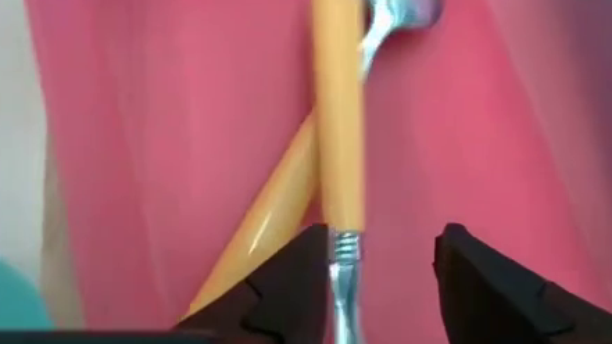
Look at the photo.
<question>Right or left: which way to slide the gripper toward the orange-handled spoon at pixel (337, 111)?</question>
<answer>left</answer>
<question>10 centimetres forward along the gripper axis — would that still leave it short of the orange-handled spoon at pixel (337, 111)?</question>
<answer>no</answer>
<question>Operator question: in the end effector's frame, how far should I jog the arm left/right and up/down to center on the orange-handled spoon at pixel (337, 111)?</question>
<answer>left by 1.2 centimetres, up by 2.1 centimetres</answer>
